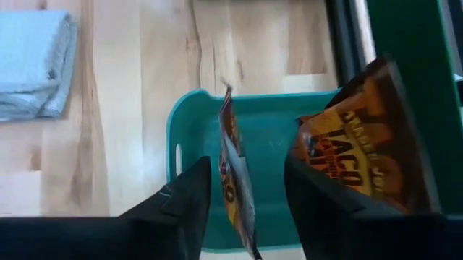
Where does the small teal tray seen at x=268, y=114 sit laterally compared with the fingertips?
Right: 2.3 centimeters.
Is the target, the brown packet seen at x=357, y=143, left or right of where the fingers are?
Right.
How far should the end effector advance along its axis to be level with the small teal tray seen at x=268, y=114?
10.7 centimeters.
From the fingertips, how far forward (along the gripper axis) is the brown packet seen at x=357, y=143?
1.5 centimeters.
